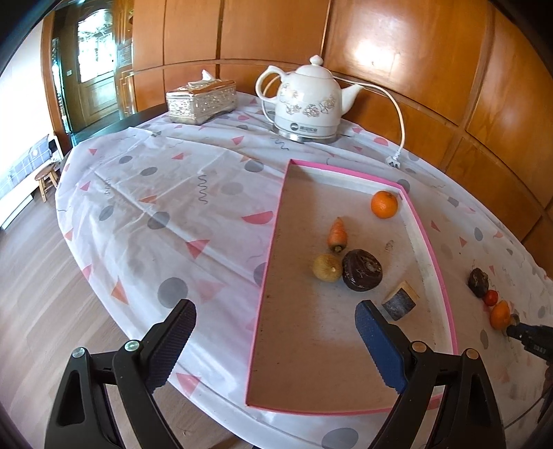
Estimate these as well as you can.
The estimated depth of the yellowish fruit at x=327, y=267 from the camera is 186 millimetres.
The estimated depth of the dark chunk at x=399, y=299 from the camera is 160 millimetres.
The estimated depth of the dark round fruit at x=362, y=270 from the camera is 184 millimetres.
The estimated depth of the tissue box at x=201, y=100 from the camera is 453 millimetres.
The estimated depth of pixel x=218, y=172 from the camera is 322 millimetres.
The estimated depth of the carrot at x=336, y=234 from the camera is 221 millimetres.
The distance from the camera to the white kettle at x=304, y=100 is 376 millimetres.
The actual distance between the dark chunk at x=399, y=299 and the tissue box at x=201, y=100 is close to 567 millimetres.
